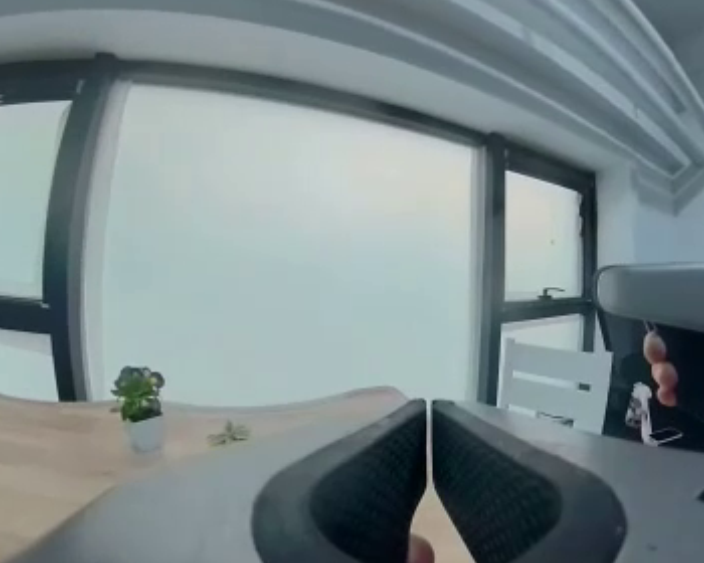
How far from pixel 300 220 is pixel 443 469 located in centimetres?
111.6

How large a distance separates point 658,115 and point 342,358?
6.851 ft

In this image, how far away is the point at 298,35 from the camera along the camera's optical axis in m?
0.763

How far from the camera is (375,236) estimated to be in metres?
1.228

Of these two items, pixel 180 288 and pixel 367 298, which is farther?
pixel 367 298

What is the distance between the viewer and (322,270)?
46.47 inches

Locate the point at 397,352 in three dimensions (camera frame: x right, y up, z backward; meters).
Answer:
(0.188, -0.309, -1.279)

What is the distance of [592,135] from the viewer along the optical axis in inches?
45.35

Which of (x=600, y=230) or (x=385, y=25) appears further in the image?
(x=600, y=230)

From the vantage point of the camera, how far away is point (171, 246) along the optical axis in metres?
1.031

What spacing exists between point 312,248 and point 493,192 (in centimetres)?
87.3

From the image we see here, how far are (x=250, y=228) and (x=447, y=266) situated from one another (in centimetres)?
84.4

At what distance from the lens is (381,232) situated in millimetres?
1234

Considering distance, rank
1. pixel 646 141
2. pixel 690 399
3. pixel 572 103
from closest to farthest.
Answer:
pixel 690 399
pixel 572 103
pixel 646 141

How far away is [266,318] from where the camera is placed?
1.135 m

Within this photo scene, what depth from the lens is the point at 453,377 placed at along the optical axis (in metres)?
1.363

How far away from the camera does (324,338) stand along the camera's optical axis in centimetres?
119.5

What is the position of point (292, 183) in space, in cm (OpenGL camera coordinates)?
(-23.2, 36.6, -113.1)

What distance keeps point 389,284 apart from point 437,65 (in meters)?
0.868

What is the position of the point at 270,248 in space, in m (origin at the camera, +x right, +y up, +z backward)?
(-0.301, 0.119, -1.125)

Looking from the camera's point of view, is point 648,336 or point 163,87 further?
point 163,87

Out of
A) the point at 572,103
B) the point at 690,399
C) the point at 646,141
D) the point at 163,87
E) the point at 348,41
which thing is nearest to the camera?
the point at 690,399

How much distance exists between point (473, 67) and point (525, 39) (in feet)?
0.854
